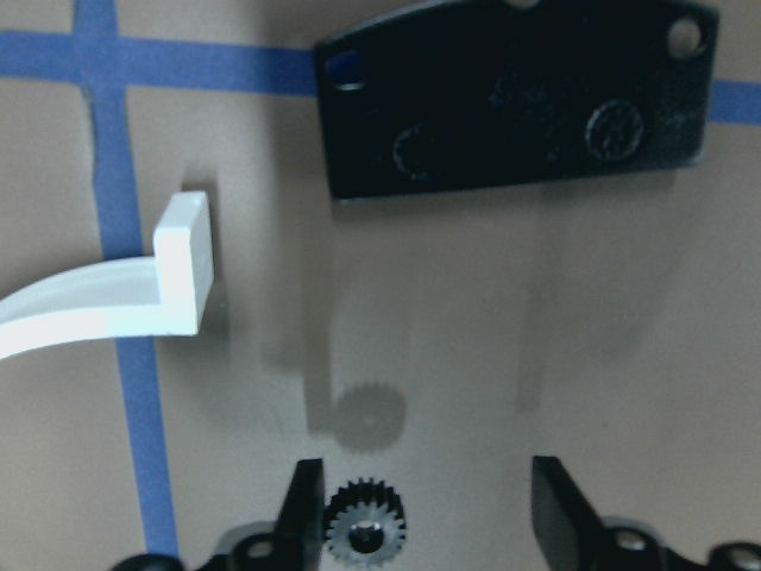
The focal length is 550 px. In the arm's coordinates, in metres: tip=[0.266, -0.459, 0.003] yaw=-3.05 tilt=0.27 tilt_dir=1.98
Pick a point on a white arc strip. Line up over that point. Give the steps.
White arc strip: pixel (118, 293)
Going straight down, the gripper lands at: (419, 456)
Error right in the image ~ -0.072 m
Error up in the image ~ 0.068 m
Image right, in the arm's axes = (cos(yaw), sin(yaw)) = (cos(-3.05), sin(-3.05)) = (-0.996, -0.091)
Image up, in the arm's axes = (-sin(yaw), cos(yaw)) = (0.091, -0.996)
Move = error right * image right + error up * image up = -0.072 * (-0.996, -0.091) + 0.068 * (0.091, -0.996) = (0.078, -0.061) m
Target = tip + move = (0.266, -0.459) + (0.078, -0.061) = (0.344, -0.520) m
Distance to move = sqrt(0.078**2 + (-0.061)**2) = 0.099 m
Lined up before the move (within 0.02 m)? 0.099 >= 0.02, so no
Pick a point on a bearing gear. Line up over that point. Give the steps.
Bearing gear: pixel (365, 533)
Going straight down, the gripper lands at: (419, 456)
Error right in the image ~ -0.019 m
Error up in the image ~ -0.005 m
Image right, in the arm's axes = (cos(yaw), sin(yaw)) = (cos(-3.05), sin(-3.05)) = (-0.996, -0.091)
Image up, in the arm's axes = (-sin(yaw), cos(yaw)) = (0.091, -0.996)
Move = error right * image right + error up * image up = -0.019 * (-0.996, -0.091) + (-0.005) * (0.091, -0.996) = (0.018, 0.007) m
Target = tip + move = (0.266, -0.459) + (0.018, 0.007) = (0.284, -0.452) m
Distance to move = sqrt(0.018**2 + 0.007**2) = 0.019 m
Lined up before the move (within 0.02 m)? 0.019 < 0.02, so yes
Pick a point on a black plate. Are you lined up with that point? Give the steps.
Black plate: pixel (513, 101)
Going straight down, the gripper lands at: (419, 456)
Error right in the image ~ 0.018 m
Error up in the image ~ 0.106 m
Image right, in the arm's axes = (cos(yaw), sin(yaw)) = (cos(-3.05), sin(-3.05)) = (-0.996, -0.091)
Image up, in the arm's axes = (-sin(yaw), cos(yaw)) = (0.091, -0.996)
Move = error right * image right + error up * image up = 0.018 * (-0.996, -0.091) + 0.106 * (0.091, -0.996) = (-0.008, -0.107) m
Target = tip + move = (0.266, -0.459) + (-0.008, -0.107) = (0.258, -0.566) m
Distance to move = sqrt((-0.008)**2 + (-0.107)**2) = 0.107 m
Lined up (within 0.02 m)? 0.107 >= 0.02, so no
